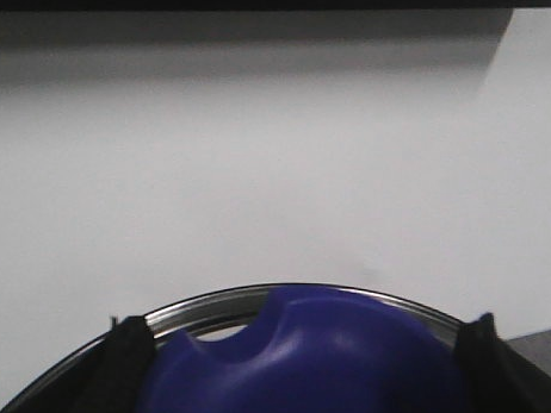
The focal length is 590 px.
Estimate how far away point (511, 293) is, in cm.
53.1
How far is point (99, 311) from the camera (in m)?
0.39
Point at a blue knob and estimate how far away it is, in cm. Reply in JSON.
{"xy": [334, 401], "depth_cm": 11.3}
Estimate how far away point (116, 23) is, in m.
0.34
